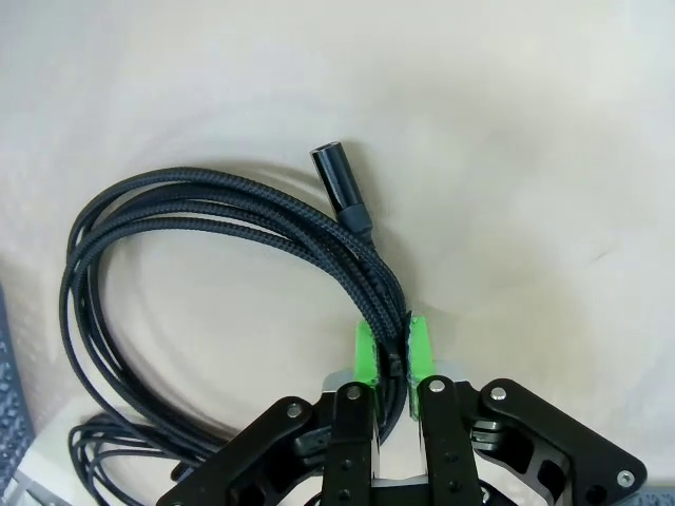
Compute the depth of the point at <303, 70> in camera coordinates. (in centimeters)
=> about 12.5 centimetres
The point at <569, 288> — depth? (in centimeters)
=> about 15.0 centimetres
Work out how far the point at <238, 300> is from the camera's viewpoint. (in centimeters)
=> about 16.4 centimetres
What's nearer the camera in this picture, the point at <181, 310> or the point at <443, 203>?
=> the point at <443, 203>
